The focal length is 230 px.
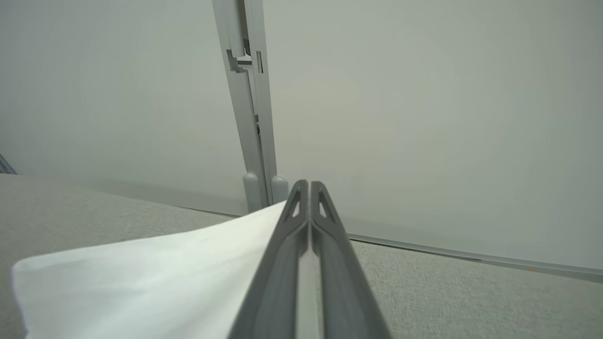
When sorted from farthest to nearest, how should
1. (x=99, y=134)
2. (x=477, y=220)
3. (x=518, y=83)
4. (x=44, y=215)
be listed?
(x=99, y=134) > (x=477, y=220) > (x=518, y=83) > (x=44, y=215)

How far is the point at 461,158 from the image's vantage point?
41.1cm

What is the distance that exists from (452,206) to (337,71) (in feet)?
1.17

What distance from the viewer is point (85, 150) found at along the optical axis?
62.7 centimetres

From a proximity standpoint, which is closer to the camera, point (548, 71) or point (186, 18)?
point (548, 71)

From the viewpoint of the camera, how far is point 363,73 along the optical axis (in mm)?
373

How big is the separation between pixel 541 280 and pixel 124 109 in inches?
29.49

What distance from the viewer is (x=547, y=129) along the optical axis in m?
0.35

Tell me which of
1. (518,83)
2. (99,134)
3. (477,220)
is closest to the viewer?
(518,83)

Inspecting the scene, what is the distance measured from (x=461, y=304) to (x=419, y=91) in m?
0.30

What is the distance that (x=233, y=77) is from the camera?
429 mm

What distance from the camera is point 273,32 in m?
0.37

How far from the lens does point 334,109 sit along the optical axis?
1.371 feet

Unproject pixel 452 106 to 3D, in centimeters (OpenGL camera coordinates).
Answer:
(24.3, 9.7, -36.8)

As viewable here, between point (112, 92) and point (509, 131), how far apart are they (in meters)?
0.78

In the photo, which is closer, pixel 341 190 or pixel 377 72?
pixel 377 72

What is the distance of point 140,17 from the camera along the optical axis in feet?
1.31

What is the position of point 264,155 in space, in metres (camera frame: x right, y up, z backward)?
(-0.079, 0.025, -0.518)

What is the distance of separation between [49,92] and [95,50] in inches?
8.88

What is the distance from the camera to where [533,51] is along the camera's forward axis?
302mm

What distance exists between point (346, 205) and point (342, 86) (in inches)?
10.76

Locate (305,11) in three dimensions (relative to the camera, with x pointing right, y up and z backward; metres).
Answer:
(0.007, 0.233, -0.345)

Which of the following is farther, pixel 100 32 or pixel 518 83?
pixel 100 32
